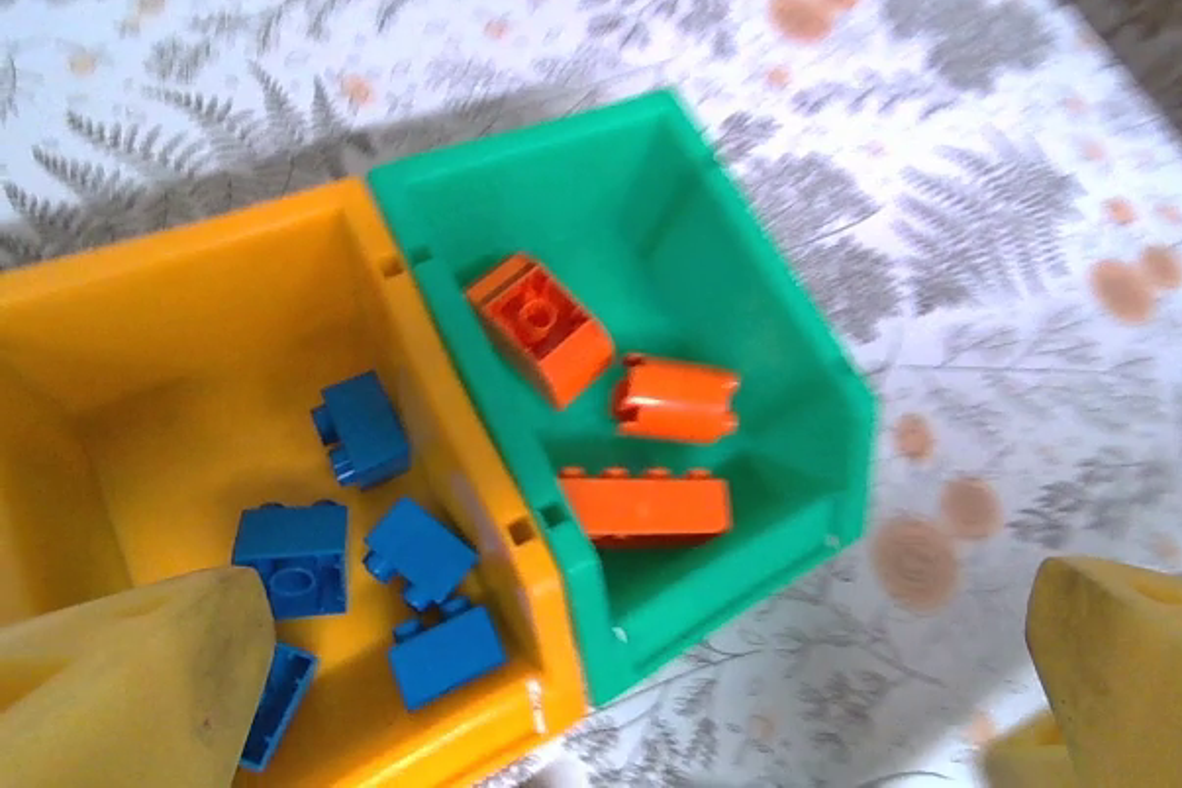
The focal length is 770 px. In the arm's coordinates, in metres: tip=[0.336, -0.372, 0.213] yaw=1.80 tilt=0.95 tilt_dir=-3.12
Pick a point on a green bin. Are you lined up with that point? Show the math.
Green bin: pixel (787, 318)
Going straight down, the gripper lands at: (502, 660)
Gap right in the picture ~ 0.088 m
Gap up in the picture ~ 0.109 m
Picture right, in the arm's axes = (cos(yaw), sin(yaw)) = (cos(1.80), sin(1.80)) = (-0.227, 0.974)
Picture up, in the arm's axes = (-sin(yaw), cos(yaw)) = (-0.974, -0.227)
Move = gap right * picture right + gap up * picture up = 0.088 * (-0.227, 0.974) + 0.109 * (-0.974, -0.227) = (-0.126, 0.061) m
Target = tip + move = (0.336, -0.372) + (-0.126, 0.061) = (0.210, -0.311) m
Distance to move = sqrt((-0.126)**2 + 0.061**2) = 0.140 m
Lined up (within 0.02 m)? 0.140 >= 0.02, so no
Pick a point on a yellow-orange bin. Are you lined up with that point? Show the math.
Yellow-orange bin: pixel (177, 355)
Going straight down, the gripper lands at: (502, 660)
Gap right in the picture ~ -0.115 m
Gap up in the picture ~ 0.094 m
Picture right, in the arm's axes = (cos(yaw), sin(yaw)) = (cos(1.80), sin(1.80)) = (-0.227, 0.974)
Picture up, in the arm's axes = (-sin(yaw), cos(yaw)) = (-0.974, -0.227)
Move = gap right * picture right + gap up * picture up = -0.115 * (-0.227, 0.974) + 0.094 * (-0.974, -0.227) = (-0.065, -0.133) m
Target = tip + move = (0.336, -0.372) + (-0.065, -0.133) = (0.271, -0.505) m
Distance to move = sqrt((-0.065)**2 + (-0.133)**2) = 0.148 m
Lined up (within 0.02 m)? 0.148 >= 0.02, so no
